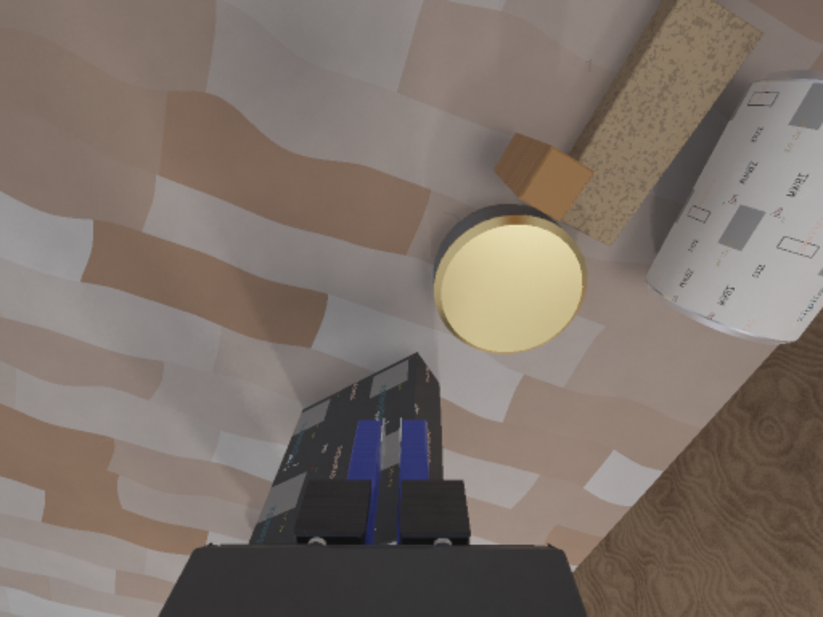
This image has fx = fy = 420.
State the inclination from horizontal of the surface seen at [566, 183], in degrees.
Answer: 0
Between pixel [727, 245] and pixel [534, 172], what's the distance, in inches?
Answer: 4.0
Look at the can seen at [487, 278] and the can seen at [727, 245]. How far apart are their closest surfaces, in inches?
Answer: 1.3
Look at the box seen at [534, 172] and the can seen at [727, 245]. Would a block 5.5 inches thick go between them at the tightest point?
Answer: no
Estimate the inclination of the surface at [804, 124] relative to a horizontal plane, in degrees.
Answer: 52
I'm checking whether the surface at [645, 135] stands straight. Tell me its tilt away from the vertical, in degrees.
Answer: 90
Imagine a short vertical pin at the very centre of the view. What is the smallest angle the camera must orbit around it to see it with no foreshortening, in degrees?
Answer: 63
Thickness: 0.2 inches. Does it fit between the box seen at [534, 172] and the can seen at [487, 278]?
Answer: yes
